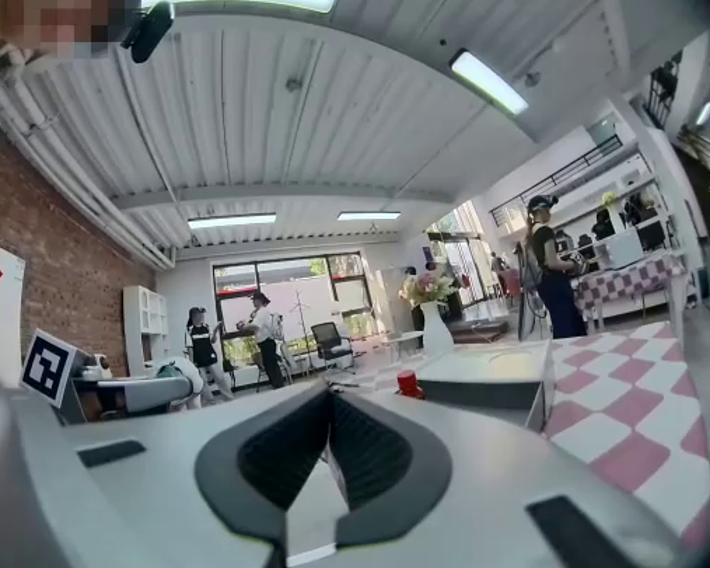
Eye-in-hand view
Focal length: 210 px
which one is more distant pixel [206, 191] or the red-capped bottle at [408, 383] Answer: Pixel [206, 191].
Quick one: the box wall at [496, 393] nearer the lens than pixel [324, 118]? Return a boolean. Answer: True
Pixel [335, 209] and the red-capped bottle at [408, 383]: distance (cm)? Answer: Approx. 378.7 centimeters.
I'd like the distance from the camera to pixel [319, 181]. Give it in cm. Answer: Approx. 281.8 centimeters.
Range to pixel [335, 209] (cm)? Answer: Approx. 375.9 centimeters.
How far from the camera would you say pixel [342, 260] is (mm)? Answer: Approx. 5090 millimeters.
